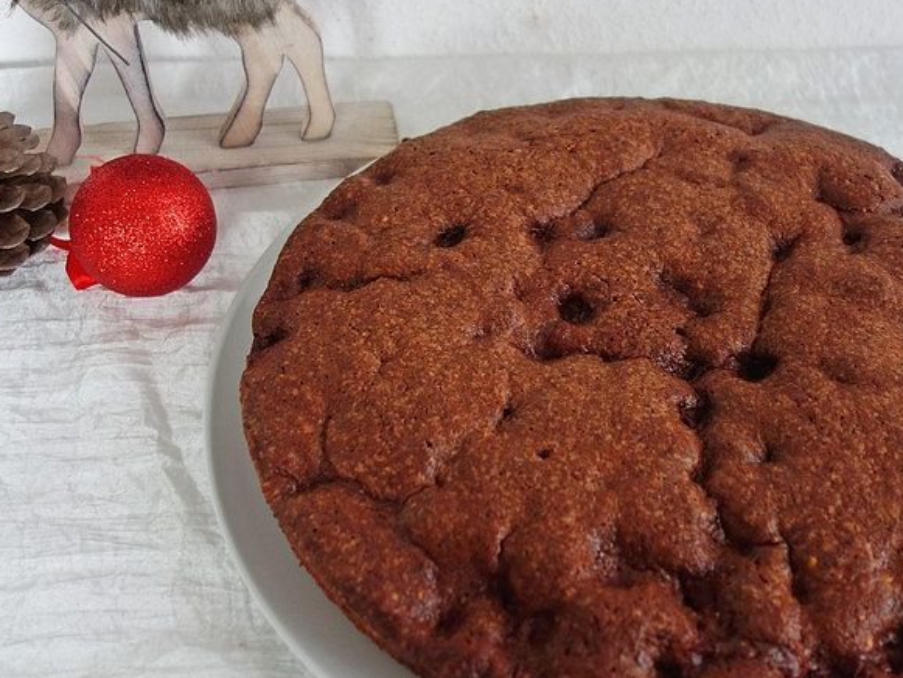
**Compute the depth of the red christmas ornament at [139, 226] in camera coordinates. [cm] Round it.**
59 cm

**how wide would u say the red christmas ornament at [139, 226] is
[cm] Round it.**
6 cm

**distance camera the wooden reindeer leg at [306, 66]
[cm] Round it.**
68 cm

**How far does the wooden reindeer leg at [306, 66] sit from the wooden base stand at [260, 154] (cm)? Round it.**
5 cm

